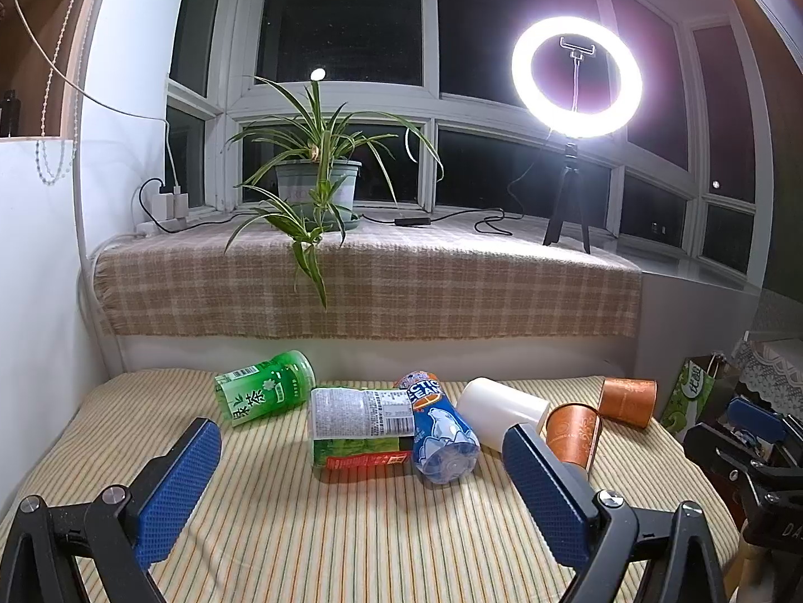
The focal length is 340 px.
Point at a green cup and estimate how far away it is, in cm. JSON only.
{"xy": [281, 383], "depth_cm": 39.5}
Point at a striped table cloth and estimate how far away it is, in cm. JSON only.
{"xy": [290, 567], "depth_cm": 22.4}
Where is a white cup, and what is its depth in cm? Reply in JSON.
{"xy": [491, 408], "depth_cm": 34.1}
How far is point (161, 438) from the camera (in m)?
0.348
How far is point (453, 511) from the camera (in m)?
0.282
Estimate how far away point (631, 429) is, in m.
0.358
